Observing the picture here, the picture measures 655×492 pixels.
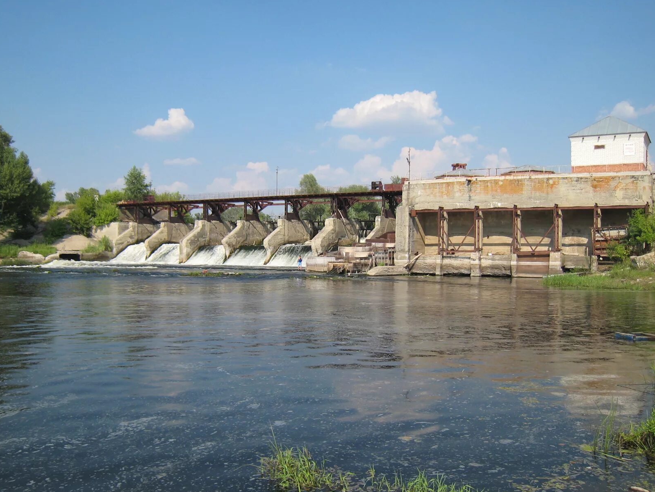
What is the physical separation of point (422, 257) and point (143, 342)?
32.0 metres

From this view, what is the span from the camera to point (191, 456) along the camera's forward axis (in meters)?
6.21

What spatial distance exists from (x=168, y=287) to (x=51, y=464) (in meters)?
25.5

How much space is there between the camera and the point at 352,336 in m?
14.7

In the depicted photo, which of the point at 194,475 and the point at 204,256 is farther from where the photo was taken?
the point at 204,256

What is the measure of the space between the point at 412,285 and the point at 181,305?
1562 cm

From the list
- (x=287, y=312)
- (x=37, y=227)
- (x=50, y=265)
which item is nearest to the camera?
(x=287, y=312)

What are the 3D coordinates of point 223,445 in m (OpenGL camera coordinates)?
(-1.19, -2.27, -6.56)

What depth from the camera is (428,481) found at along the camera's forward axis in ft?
18.1

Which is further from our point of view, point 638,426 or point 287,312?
point 287,312

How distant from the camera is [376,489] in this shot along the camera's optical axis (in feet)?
17.8

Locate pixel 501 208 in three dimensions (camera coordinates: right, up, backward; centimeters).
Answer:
(1250, 267, -4189)

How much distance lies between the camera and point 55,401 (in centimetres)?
826

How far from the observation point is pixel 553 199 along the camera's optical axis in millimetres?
40545

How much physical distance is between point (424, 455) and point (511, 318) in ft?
41.6

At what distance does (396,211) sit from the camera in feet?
147

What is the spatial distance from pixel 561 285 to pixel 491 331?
18478mm

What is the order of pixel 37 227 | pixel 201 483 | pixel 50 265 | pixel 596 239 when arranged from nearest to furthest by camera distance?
pixel 201 483 < pixel 596 239 < pixel 50 265 < pixel 37 227

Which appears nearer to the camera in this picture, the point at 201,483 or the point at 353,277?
the point at 201,483

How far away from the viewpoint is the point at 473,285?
1325 inches

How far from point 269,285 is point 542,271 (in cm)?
1869

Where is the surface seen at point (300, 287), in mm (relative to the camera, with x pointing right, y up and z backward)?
(-1479, -2276, -31457)

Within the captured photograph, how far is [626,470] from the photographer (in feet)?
19.1
